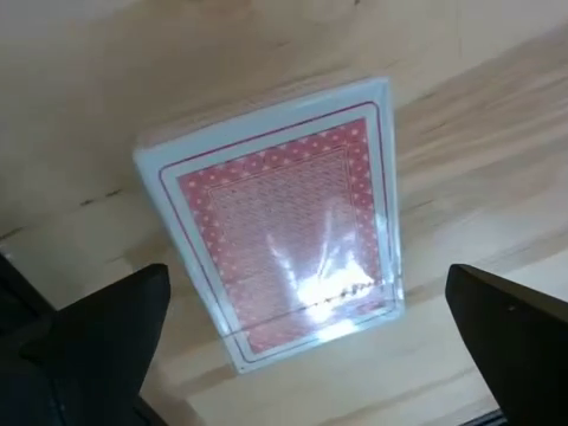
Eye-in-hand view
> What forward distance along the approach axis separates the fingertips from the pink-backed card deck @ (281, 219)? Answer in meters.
0.026
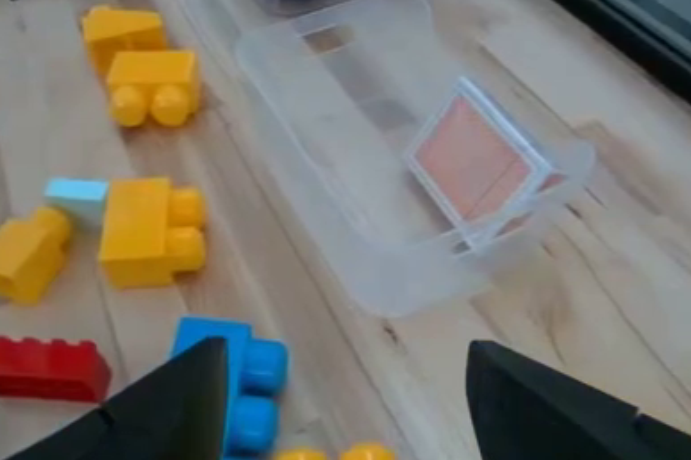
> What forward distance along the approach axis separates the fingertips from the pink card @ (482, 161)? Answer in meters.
0.248
